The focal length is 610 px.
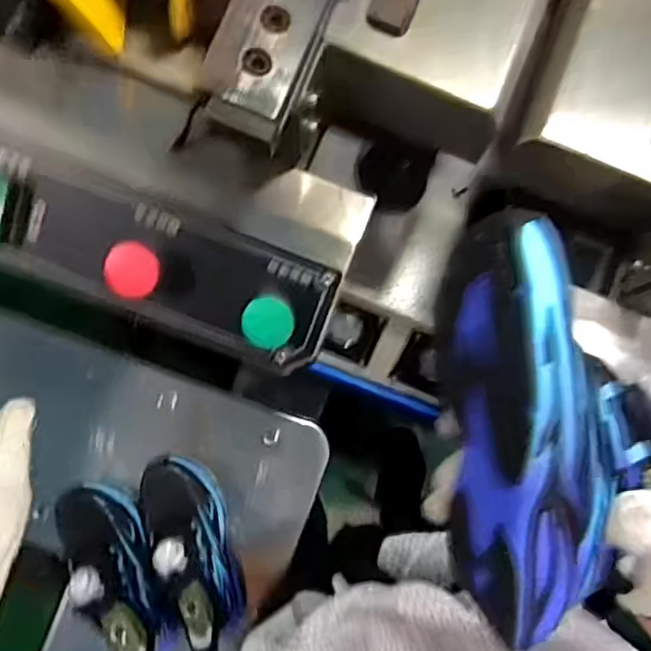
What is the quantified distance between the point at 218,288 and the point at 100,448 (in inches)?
13.67

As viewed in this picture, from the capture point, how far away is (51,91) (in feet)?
1.97

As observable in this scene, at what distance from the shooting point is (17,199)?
500 mm

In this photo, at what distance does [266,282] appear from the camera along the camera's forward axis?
19.40 inches

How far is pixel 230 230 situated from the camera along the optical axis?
49.1cm

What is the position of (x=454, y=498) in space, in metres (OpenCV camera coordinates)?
(0.071, 0.094, 0.318)

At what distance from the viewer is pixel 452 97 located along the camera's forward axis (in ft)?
1.38

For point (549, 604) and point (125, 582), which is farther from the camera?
point (125, 582)

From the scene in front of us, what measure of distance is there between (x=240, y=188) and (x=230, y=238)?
40 millimetres

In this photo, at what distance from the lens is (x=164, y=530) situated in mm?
654

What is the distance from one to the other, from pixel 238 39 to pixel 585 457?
0.32m

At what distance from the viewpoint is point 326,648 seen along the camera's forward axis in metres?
0.46

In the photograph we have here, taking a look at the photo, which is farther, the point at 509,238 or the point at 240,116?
the point at 240,116

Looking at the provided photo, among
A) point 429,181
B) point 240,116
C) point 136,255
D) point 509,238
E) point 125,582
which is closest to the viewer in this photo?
point 509,238

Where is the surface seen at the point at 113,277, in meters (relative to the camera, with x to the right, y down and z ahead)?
(-0.157, -0.034, 0.479)

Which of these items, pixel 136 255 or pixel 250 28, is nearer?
pixel 250 28

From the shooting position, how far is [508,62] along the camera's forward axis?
0.42 meters

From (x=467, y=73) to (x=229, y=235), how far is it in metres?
0.21

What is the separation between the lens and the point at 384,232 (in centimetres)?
77.0

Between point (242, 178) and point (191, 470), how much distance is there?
14.64 inches

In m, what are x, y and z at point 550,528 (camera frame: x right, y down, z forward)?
(0.101, 0.091, 0.259)

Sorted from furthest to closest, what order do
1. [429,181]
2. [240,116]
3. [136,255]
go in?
[429,181]
[136,255]
[240,116]

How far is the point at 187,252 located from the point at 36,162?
12.9cm
